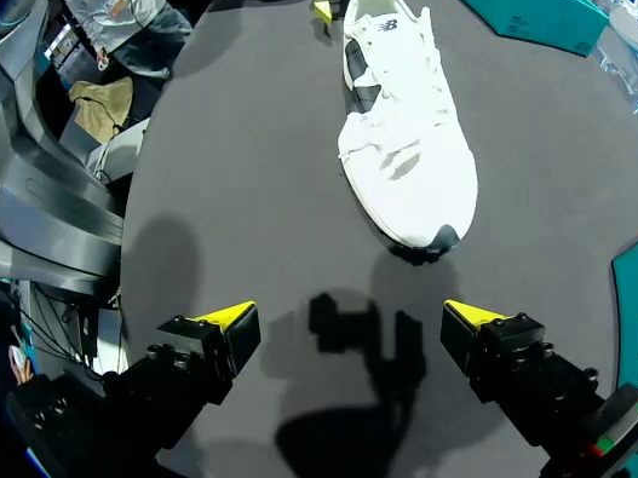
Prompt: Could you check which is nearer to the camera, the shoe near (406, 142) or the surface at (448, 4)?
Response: The shoe near (406, 142).

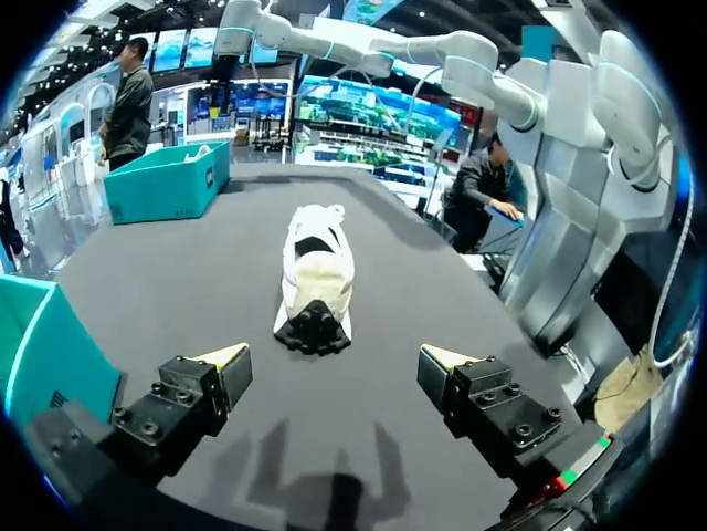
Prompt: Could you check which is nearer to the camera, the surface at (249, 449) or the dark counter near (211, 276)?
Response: The surface at (249, 449).

